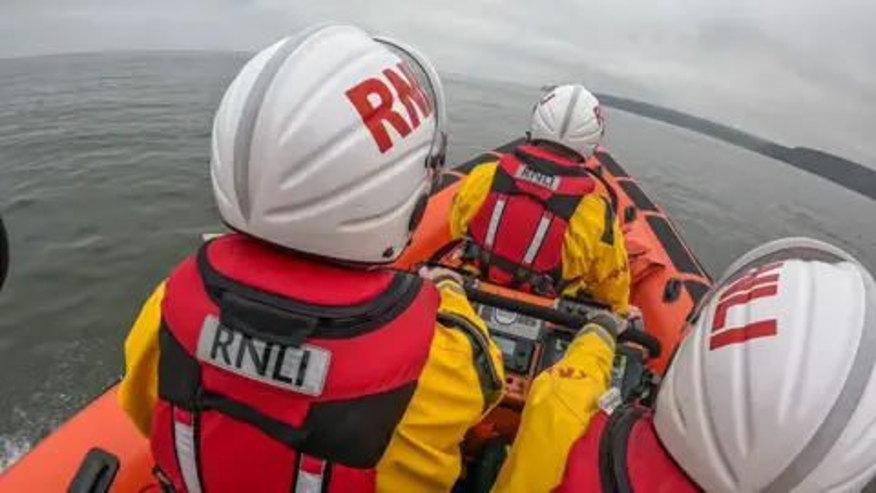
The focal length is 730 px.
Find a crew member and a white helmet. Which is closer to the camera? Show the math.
Crew member: at (546, 209), depth ≈ 220.6 cm
White helmet: at (331, 145), depth ≈ 96.5 cm
Depths: 96.5 < 220.6
Answer: white helmet
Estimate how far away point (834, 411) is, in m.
0.867
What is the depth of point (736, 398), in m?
0.915
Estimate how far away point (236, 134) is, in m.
0.978
